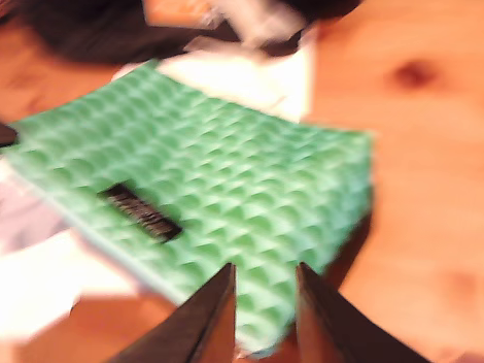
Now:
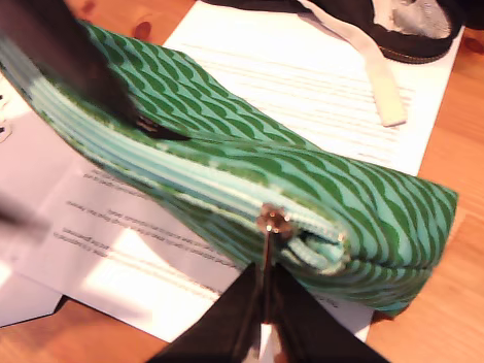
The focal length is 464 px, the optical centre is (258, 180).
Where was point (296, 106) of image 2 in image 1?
hidden
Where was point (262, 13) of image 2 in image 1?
[166, 63]
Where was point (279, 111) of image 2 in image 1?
hidden
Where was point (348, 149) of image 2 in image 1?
hidden
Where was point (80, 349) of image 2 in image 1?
[101, 318]
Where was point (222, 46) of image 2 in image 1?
hidden
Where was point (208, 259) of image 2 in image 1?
hidden
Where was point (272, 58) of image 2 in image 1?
hidden
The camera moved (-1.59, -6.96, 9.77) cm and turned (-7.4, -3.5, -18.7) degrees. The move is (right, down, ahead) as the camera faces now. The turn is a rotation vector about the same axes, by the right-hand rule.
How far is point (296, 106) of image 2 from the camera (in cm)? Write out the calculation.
In image 1: hidden, so can't triangulate
Depth by eye ≈ 30.9 cm
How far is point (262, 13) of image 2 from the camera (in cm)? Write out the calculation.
In image 1: (166, 63)
Lens distortion: small
Corrected for the turn = (166, 63) rotated by (7.4, 3.5, 18.7) degrees = (245, -21)
Shift in y = -21 − 13 = -34 px
Pixels from centre = -21 − 180 = -201 px
Depth = (focal length × move down − pixels from centre × move ahead) ÷ shift = (464 × (-6.96) − (-201) × 9.77) ÷ (-34) = (-3229.44 − (-1963.77)) ÷ (-34) = -1265.67 ÷ (-34) = 37.2 cm
